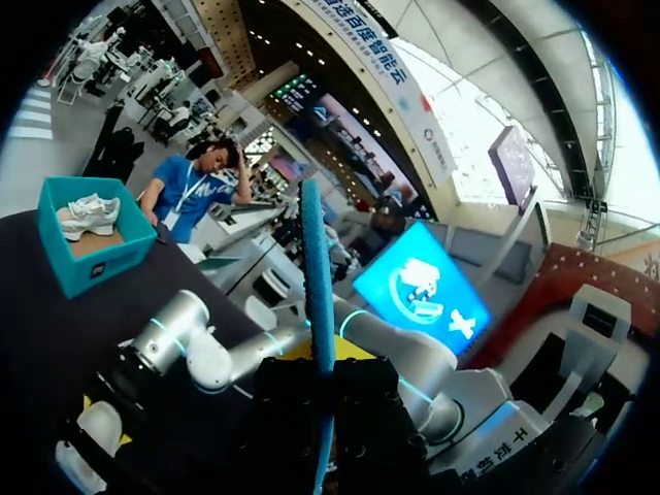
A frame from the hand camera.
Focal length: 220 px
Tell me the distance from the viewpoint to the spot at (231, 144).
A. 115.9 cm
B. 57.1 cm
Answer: A. 115.9 cm
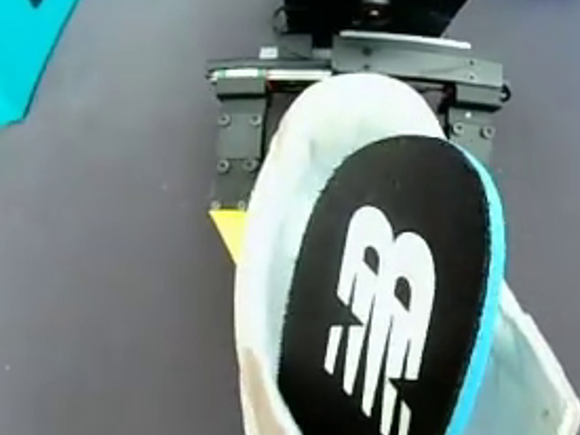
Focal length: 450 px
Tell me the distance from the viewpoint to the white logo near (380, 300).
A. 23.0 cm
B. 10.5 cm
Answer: B. 10.5 cm
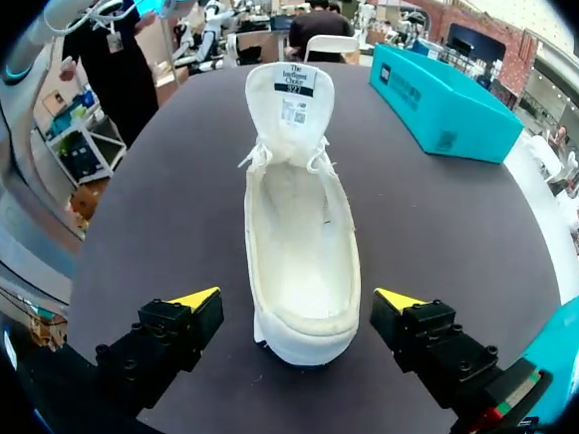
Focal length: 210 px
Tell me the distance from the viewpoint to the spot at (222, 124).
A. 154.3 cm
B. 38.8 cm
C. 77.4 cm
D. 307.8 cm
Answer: B. 38.8 cm
